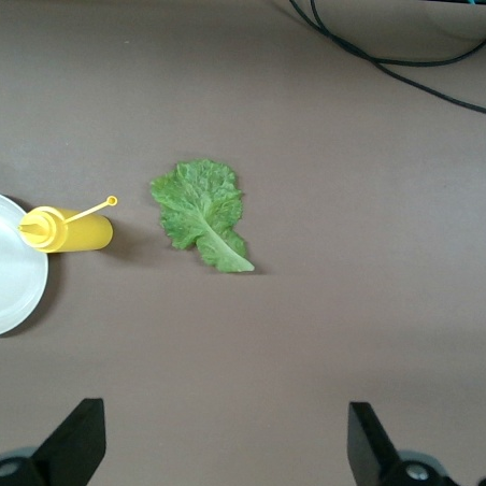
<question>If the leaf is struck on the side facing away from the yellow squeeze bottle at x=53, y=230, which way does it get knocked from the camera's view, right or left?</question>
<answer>left</answer>
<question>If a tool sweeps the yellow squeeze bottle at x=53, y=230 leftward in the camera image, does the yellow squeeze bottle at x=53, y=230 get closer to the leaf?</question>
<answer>no</answer>
